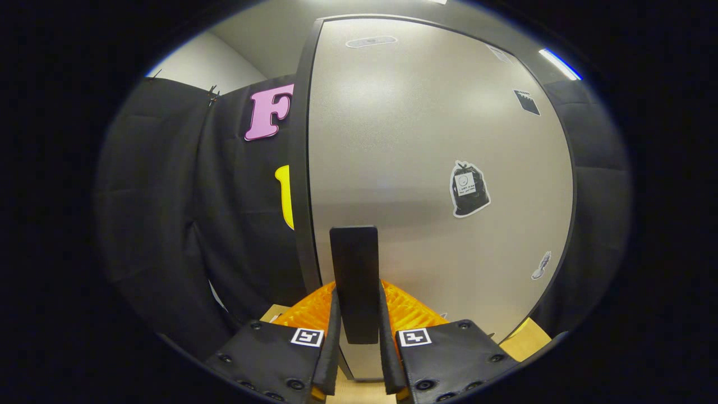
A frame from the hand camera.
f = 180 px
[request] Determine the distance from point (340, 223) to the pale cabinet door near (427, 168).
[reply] 0.090 m
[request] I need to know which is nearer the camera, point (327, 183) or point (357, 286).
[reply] point (357, 286)
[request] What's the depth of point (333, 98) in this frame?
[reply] 0.136 m
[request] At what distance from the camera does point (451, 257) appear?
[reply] 0.149 m
